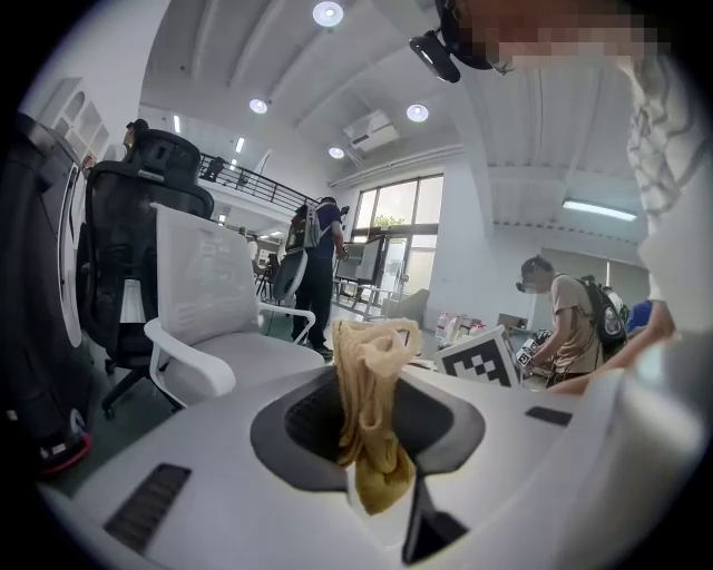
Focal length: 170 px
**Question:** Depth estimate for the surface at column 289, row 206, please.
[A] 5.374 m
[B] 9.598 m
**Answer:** [A] 5.374 m

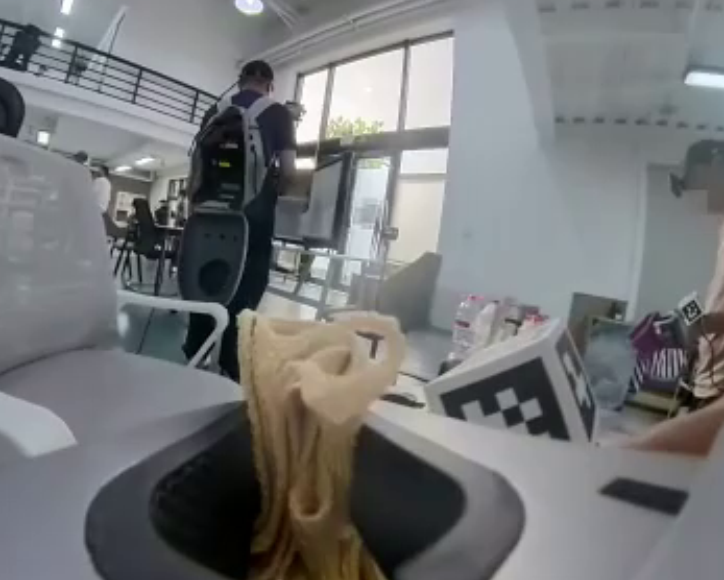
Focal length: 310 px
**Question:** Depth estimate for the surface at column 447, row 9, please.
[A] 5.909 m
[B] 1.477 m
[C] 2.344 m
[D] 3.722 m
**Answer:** [D] 3.722 m

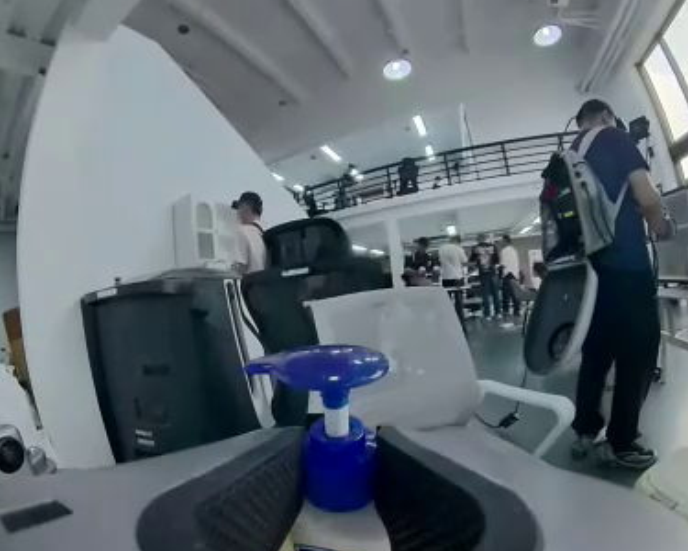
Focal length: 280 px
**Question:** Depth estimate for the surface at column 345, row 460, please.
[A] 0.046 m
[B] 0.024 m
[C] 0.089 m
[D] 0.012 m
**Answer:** [C] 0.089 m

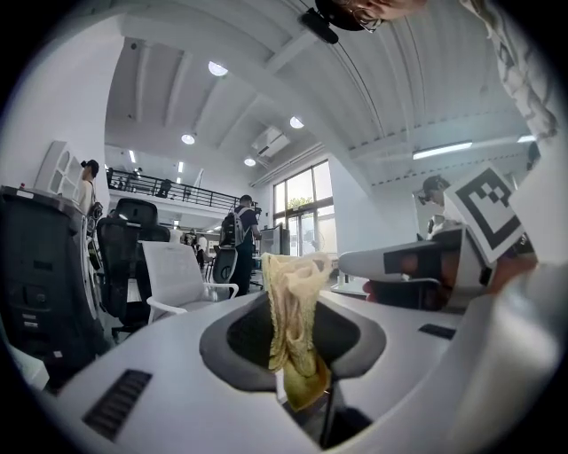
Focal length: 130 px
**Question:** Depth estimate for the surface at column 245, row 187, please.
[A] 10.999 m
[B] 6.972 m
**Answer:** [B] 6.972 m

